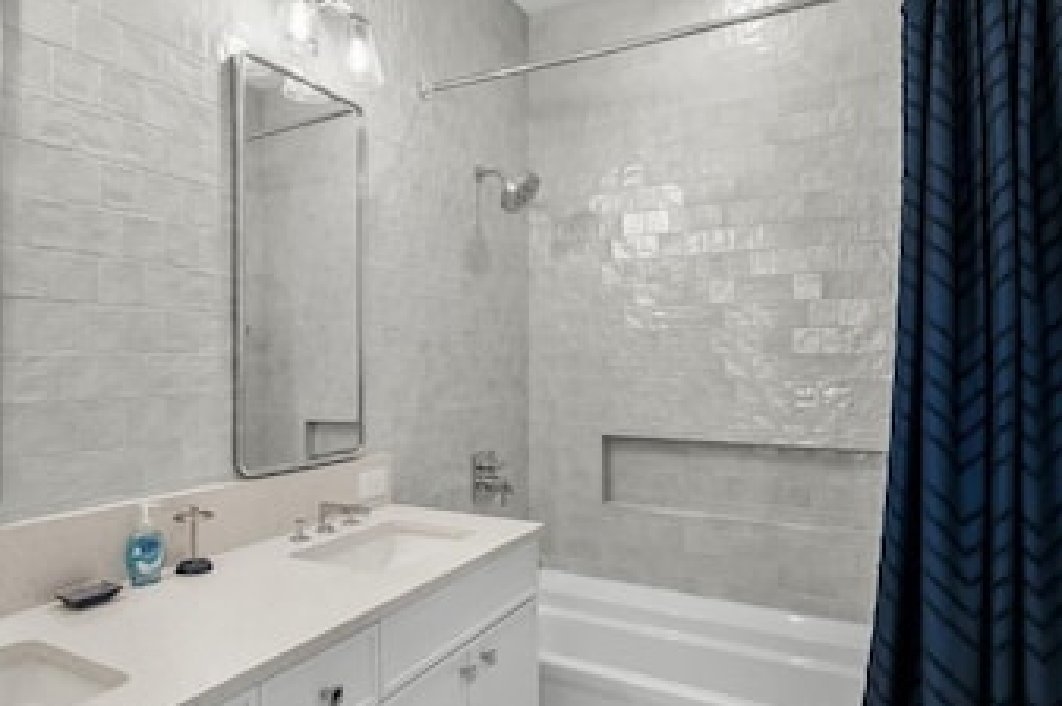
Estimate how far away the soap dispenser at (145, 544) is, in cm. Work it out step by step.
Edge pixels: (144, 503), (144, 587)
Physical size ≈ 16.2 cm
Size in the image = 587 − 503 = 84 px
Focal length ≈ 730 px
Distance = focal length × physical size / size in the image = 730 × 16.2 / 84 = 140.8 cm
